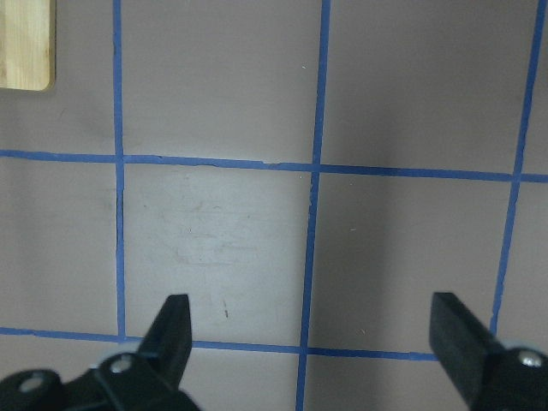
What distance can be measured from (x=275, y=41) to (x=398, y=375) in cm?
43.9

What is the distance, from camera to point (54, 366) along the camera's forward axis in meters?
0.516

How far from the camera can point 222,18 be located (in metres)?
0.467

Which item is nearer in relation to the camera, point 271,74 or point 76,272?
point 271,74

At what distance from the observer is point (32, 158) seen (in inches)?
19.37

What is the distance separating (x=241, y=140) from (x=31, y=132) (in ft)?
0.850

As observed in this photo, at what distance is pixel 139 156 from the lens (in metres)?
0.488

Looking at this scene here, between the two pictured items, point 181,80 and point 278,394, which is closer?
point 181,80

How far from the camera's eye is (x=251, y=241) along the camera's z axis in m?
0.494

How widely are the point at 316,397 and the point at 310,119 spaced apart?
0.352 m

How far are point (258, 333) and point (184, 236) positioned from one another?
0.154 m

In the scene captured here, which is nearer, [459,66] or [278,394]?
[459,66]

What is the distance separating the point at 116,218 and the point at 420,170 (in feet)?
1.246

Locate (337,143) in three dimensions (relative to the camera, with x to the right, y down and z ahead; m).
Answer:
(0.074, -0.077, 0.479)

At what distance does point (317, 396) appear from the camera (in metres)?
0.510

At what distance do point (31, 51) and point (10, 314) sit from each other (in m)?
0.331

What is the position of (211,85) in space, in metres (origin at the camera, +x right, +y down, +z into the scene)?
(-0.077, -0.146, 0.476)

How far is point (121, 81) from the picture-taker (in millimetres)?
478

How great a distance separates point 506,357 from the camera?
0.333 ft

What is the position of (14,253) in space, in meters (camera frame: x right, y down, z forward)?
(-0.332, 0.059, 0.504)

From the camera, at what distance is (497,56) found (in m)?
0.466
